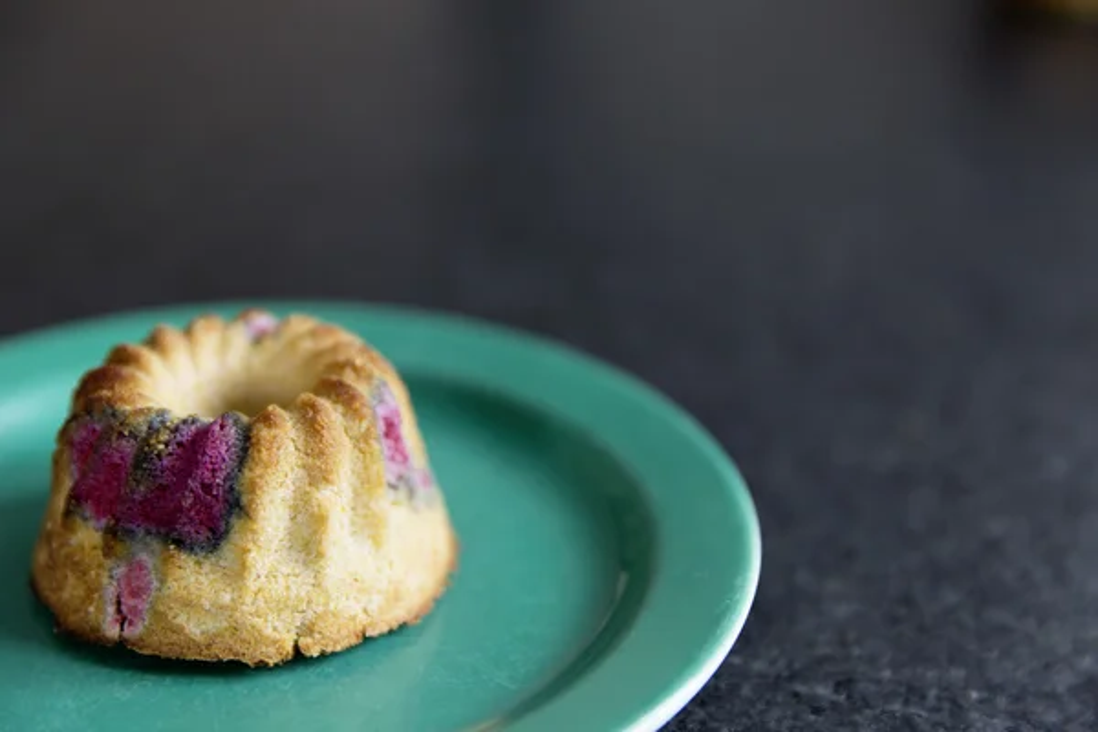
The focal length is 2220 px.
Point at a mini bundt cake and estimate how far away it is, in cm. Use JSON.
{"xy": [240, 495], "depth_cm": 43.8}
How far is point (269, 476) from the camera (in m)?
0.438
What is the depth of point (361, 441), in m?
0.453
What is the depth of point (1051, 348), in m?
0.604
